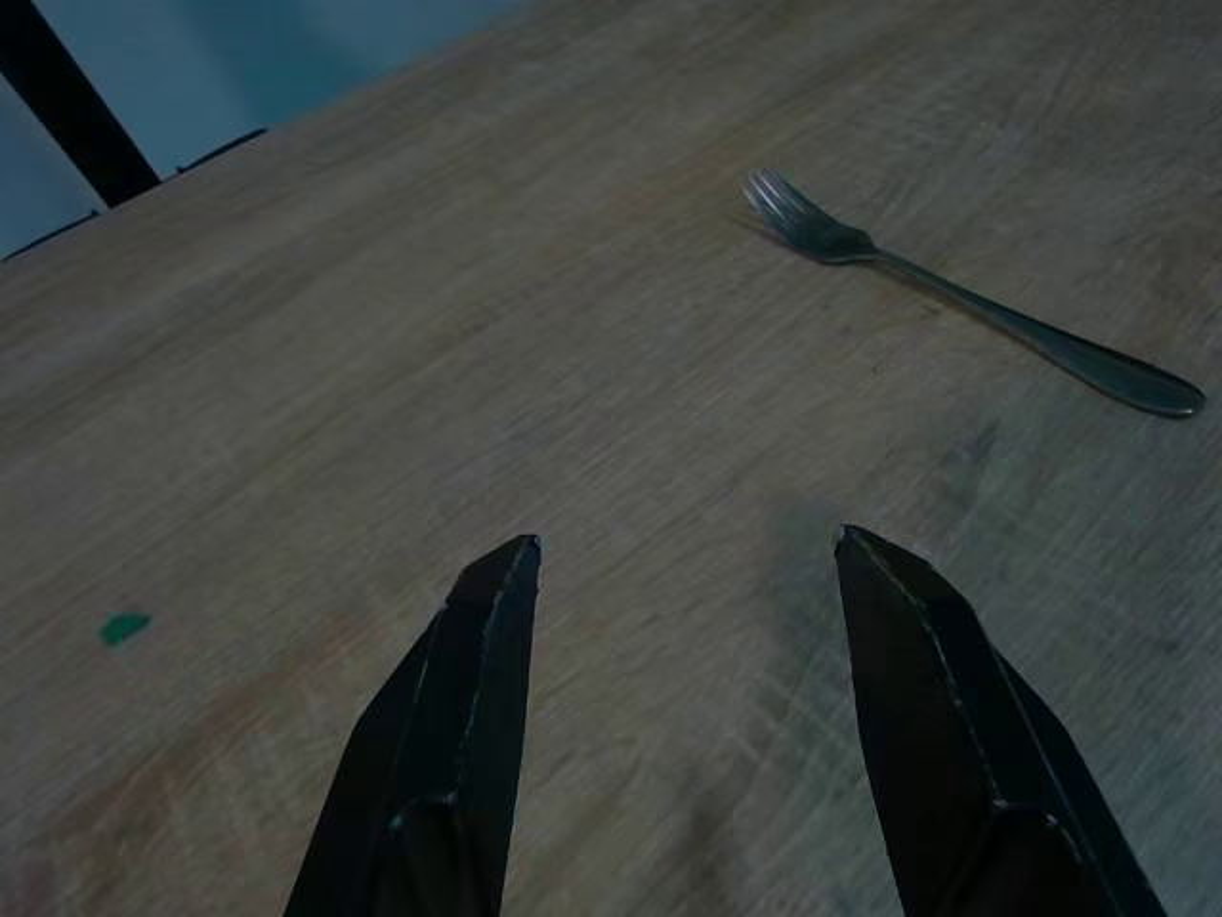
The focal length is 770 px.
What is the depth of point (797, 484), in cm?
22.4
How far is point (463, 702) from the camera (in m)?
0.074
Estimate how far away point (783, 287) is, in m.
0.279
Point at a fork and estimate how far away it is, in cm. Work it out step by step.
Pixel: (821, 237)
Endpoints: (745, 189), (1186, 416)
Size in pixels = sqrt((1186 - 745)^2 + (416 - 189)^2) = 496 px
Actual size ≈ 16.8 cm
Distance from the camera = focal length * actual size / size in pixels = 770 * 16.8 / 496 = 26.1 cm
